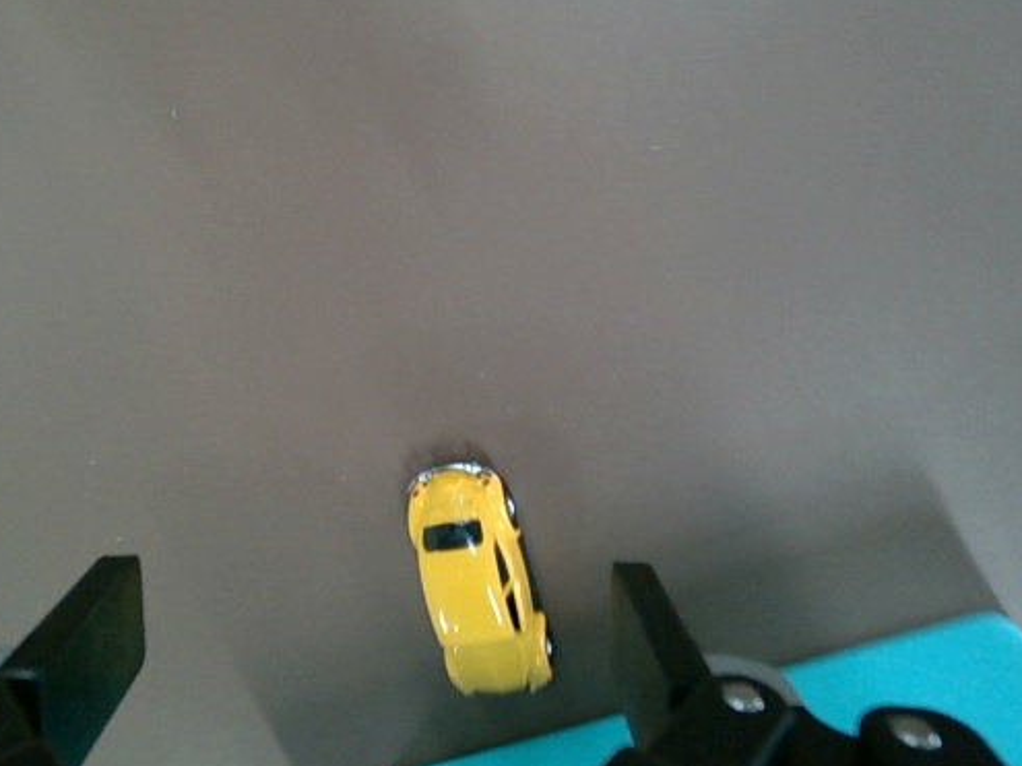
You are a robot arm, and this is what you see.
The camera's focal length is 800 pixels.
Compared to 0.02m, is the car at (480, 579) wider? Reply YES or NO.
YES.

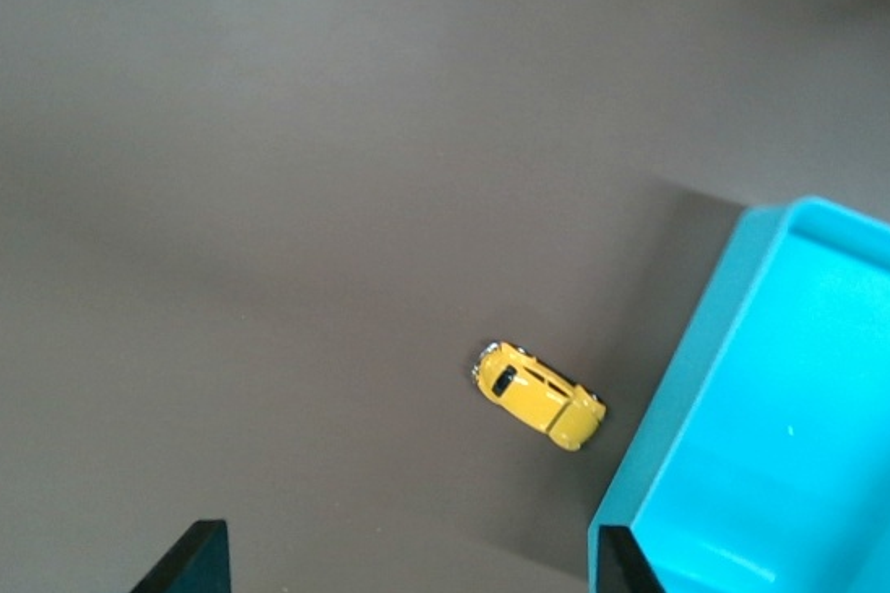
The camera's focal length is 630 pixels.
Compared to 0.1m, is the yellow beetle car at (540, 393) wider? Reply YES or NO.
NO.

